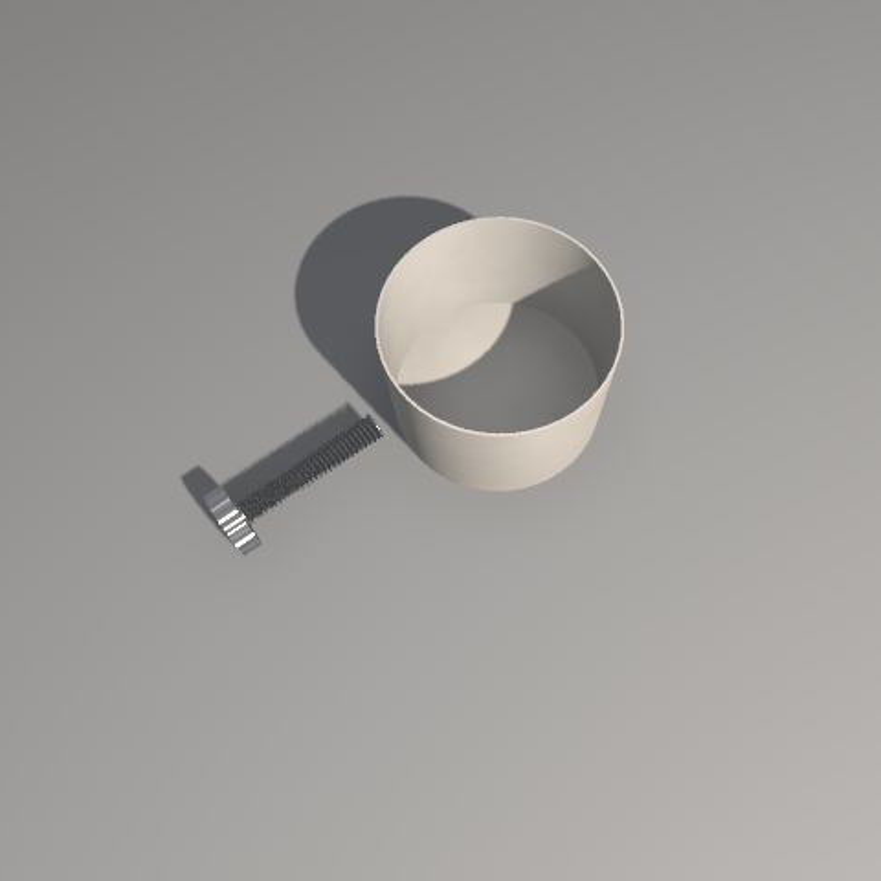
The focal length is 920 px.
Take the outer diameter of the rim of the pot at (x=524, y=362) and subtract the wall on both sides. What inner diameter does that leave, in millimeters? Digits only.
121

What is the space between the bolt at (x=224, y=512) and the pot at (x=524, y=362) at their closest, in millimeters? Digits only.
11

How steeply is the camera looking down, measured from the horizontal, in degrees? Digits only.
68

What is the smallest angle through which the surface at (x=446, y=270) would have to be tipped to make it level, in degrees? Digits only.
89

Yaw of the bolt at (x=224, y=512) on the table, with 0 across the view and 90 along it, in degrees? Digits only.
36

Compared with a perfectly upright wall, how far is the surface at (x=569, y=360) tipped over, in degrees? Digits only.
90

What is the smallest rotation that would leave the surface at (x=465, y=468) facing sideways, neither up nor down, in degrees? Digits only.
1

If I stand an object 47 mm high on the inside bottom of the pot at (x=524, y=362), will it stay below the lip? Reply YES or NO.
YES

